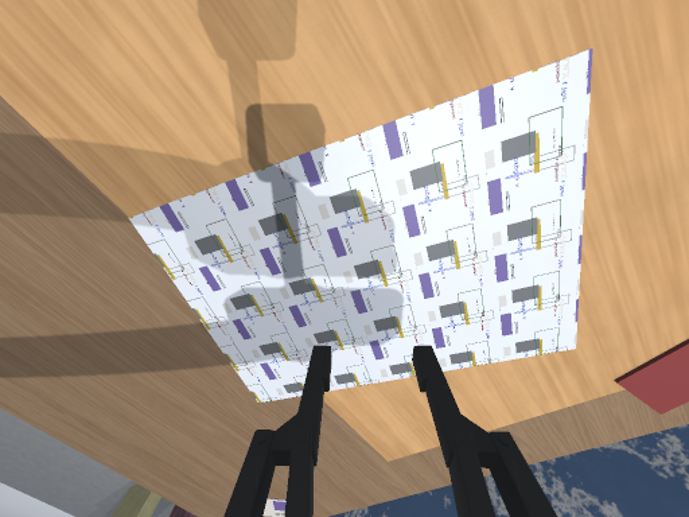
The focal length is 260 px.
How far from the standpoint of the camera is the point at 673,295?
19.0cm

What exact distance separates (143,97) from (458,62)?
0.180 meters

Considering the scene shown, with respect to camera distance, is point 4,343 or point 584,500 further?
point 584,500

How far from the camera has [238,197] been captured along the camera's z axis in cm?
17.7

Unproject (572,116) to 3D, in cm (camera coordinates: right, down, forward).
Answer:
(12.7, -7.9, 14.5)

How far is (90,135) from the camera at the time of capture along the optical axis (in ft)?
0.543

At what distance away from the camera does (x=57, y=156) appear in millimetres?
175

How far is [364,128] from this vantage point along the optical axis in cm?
15.4

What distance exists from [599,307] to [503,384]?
0.100 meters

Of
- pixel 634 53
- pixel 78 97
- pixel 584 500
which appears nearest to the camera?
pixel 634 53

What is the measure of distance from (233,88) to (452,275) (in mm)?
186

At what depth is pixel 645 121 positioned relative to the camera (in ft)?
0.474

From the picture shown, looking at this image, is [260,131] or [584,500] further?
[584,500]

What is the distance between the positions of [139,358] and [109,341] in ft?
0.100

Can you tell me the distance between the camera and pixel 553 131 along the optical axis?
0.488 feet

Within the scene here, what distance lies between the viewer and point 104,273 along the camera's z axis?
0.215 metres

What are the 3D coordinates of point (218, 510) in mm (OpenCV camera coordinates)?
(-191, 382, 396)

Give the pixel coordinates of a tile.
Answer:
(661,380)
